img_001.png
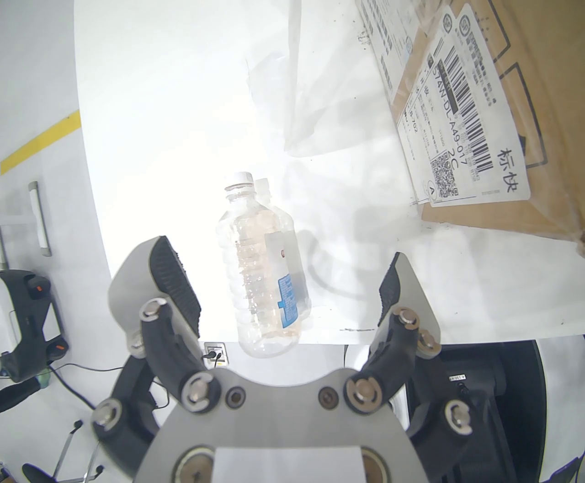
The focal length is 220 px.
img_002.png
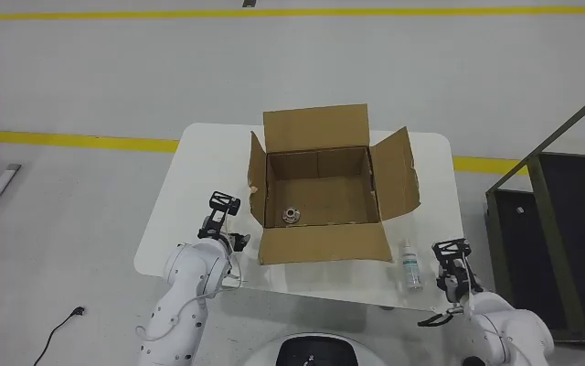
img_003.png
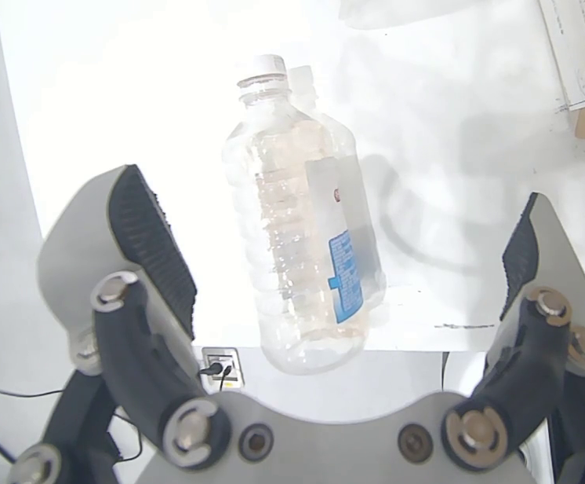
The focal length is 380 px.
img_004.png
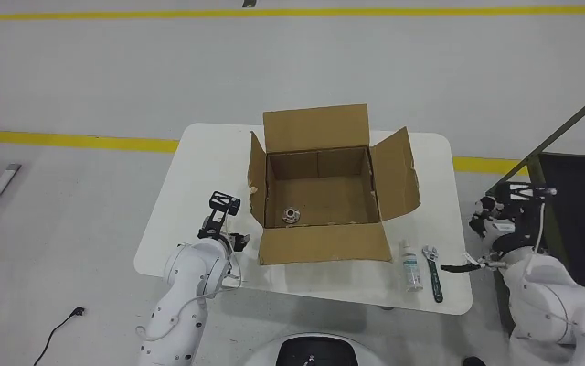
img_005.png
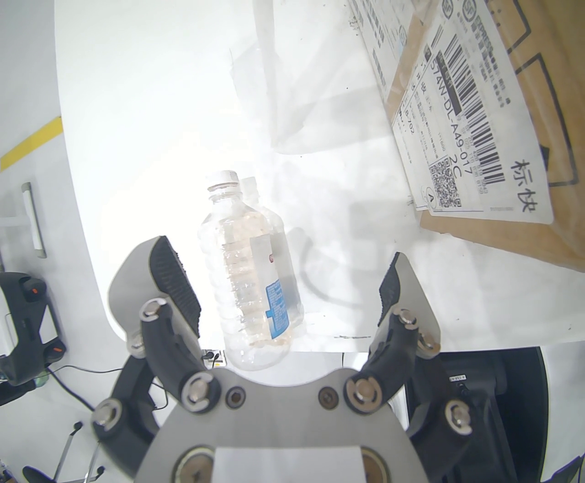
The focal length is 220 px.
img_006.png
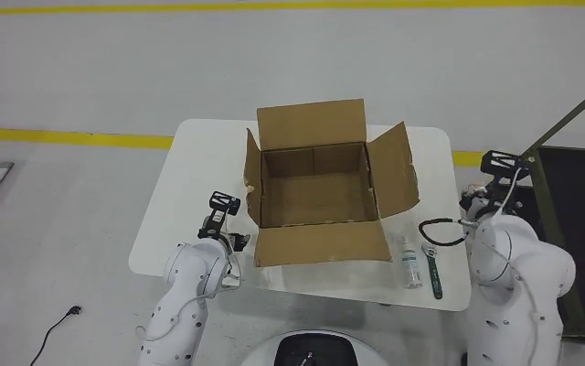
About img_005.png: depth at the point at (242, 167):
22.8 cm
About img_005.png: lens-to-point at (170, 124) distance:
24.2 cm
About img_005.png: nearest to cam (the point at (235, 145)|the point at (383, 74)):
The point at (383, 74)
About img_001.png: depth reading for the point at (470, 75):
7.4 cm
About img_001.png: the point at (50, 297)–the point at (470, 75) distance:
208.0 cm
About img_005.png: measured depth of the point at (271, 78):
20.7 cm
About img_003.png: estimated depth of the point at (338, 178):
20.9 cm
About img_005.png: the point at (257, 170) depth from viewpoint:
22.5 cm
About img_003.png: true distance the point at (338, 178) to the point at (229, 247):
9.9 cm
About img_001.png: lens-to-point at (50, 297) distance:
133.1 cm
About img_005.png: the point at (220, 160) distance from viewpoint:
23.4 cm
